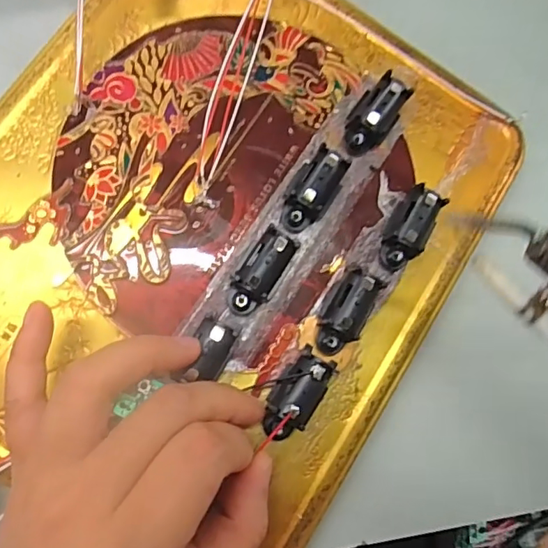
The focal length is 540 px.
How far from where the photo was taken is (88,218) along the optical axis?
20.8 cm

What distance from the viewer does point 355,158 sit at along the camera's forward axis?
22.7cm

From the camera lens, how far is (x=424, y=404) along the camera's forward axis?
0.230m

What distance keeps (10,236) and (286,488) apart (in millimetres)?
142

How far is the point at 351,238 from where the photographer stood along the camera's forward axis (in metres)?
0.223

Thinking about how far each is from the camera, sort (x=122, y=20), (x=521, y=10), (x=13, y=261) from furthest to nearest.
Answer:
(x=521, y=10) → (x=122, y=20) → (x=13, y=261)

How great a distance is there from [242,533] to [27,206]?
0.142 metres

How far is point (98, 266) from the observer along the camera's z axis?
20.7 centimetres

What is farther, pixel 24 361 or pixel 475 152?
pixel 475 152

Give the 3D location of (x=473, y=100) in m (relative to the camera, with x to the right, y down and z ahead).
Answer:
(0.089, -0.077, 0.240)

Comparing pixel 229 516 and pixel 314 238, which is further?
pixel 314 238

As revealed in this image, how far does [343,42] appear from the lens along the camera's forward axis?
237mm

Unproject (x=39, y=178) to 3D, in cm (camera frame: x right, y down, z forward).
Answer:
(-9.1, -3.7, 20.9)

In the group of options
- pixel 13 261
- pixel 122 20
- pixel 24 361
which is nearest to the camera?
pixel 24 361

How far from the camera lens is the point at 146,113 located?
8.60 inches

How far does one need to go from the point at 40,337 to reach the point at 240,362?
0.072 meters

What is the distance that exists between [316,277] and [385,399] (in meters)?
0.056

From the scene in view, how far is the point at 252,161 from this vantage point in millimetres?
221

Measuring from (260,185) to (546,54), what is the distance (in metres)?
0.166

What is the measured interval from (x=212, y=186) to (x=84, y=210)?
1.99 inches

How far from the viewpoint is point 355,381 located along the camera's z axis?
0.215m

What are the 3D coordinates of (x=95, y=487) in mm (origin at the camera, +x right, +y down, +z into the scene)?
(-49, 59, 148)

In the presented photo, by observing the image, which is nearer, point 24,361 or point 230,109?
point 24,361
